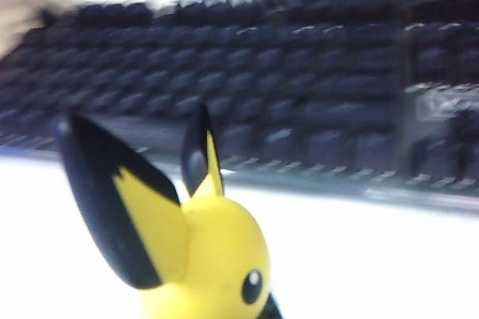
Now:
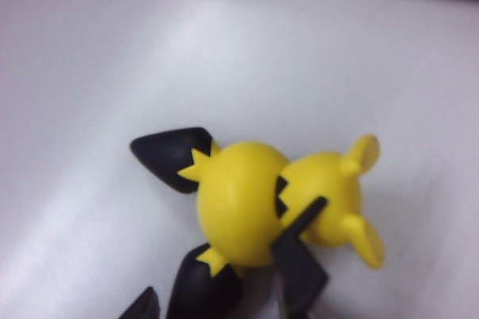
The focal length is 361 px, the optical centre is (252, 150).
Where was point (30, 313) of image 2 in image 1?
out of view
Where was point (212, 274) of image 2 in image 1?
out of view
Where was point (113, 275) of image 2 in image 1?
out of view
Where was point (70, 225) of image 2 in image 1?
out of view
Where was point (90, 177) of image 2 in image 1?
out of view
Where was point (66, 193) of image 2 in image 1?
out of view
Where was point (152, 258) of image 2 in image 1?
out of view
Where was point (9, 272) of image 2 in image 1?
out of view
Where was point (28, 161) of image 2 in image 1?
out of view
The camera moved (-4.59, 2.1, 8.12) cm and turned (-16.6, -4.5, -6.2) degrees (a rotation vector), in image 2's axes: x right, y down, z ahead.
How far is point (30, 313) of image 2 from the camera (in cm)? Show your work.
In image 1: out of view, so can't triangulate
Estimated depth ~ 11.6 cm
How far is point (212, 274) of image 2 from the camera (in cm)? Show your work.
In image 1: out of view, so can't triangulate
Estimated depth ~ 9.5 cm
